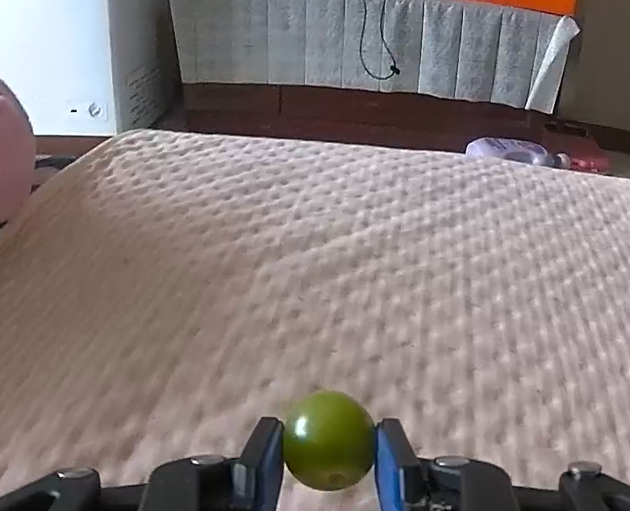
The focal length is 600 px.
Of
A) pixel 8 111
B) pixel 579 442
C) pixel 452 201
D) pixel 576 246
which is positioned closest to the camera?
pixel 579 442

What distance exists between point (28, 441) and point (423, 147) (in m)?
1.710

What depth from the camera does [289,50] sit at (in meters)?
1.766

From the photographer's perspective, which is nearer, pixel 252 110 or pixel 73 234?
pixel 73 234

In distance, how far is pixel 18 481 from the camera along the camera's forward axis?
22.5 cm

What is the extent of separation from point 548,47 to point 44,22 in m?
1.480

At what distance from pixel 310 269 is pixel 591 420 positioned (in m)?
0.194

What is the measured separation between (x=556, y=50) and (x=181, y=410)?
5.450ft

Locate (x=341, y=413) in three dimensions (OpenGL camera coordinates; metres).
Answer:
(0.007, -0.040, -0.150)

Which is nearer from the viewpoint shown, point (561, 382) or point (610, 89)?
point (561, 382)

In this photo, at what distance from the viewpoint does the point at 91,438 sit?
0.827ft

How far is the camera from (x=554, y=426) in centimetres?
26.7

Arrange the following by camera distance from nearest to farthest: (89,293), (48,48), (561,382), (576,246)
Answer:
(561,382) < (89,293) < (576,246) < (48,48)

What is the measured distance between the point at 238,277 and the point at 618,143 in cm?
210.8

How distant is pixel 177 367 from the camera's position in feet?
0.978

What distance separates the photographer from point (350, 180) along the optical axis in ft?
1.678

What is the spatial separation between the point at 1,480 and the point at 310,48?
1693mm

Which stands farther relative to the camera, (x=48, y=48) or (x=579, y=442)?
(x=48, y=48)

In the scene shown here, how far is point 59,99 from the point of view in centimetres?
170.0

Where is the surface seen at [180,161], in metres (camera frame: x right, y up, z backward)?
(-0.122, 0.086, -0.533)

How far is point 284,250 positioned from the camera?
15.95 inches

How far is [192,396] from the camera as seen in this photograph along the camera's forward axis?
0.924 feet

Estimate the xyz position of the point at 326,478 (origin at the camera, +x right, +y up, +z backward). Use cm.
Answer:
(0.3, -5.6, -14.5)
